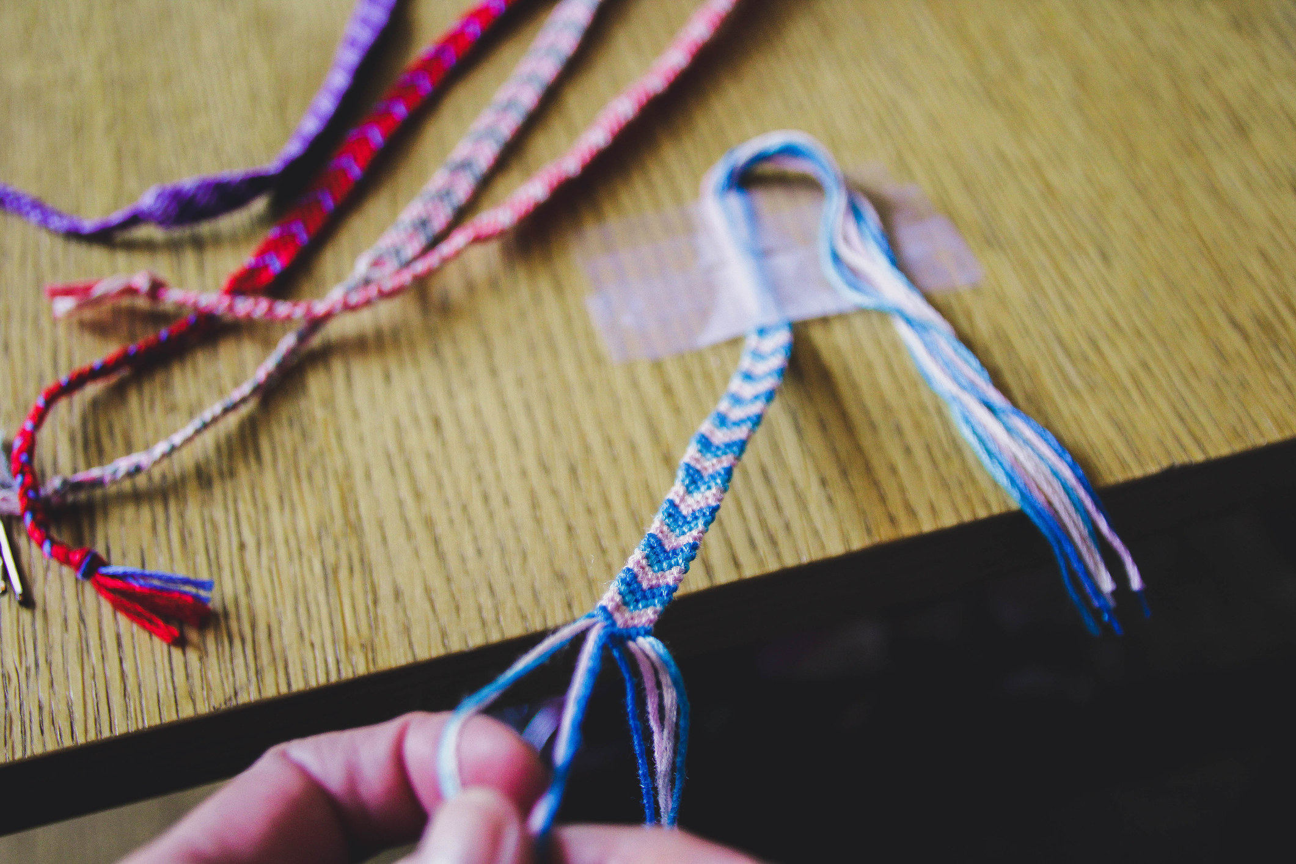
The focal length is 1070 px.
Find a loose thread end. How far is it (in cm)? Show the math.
Pixel: (151, 596)
Endpoints: (78, 570), (209, 617)
Apparent span = √((209 - 78)² + (617 - 570)²) = 139 px
True span ≈ 2.3 cm
Distance from the camera = focal length × true span / apparent span = 1070 × 2.3 / 139 = 17.7 cm
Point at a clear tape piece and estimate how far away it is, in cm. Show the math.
Pixel: (702, 285)
Endpoints: (586, 297), (955, 231)
Apparent span = √((955 - 586)² + (297 - 231)²) = 375 px
True span ≈ 7.4 cm
Distance from the camera = focal length × true span / apparent span = 1070 × 7.4 / 375 = 21.1 cm
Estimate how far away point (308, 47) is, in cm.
25.3
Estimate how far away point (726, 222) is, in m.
0.22
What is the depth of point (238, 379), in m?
0.20
